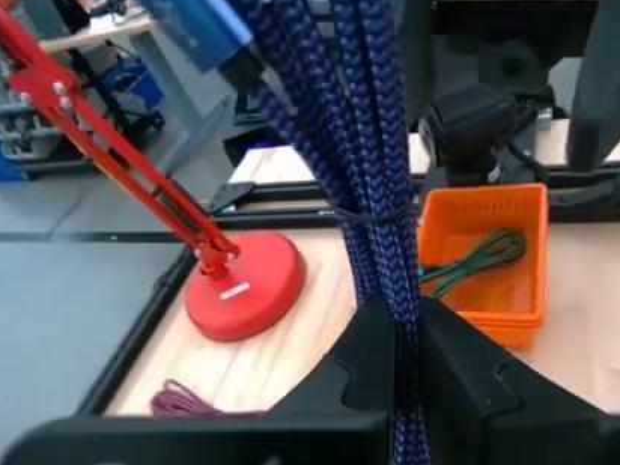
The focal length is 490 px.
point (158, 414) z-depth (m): 0.514
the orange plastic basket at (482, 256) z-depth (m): 0.458
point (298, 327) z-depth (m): 0.531
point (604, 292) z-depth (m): 0.418
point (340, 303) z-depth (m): 0.533
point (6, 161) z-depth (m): 3.405
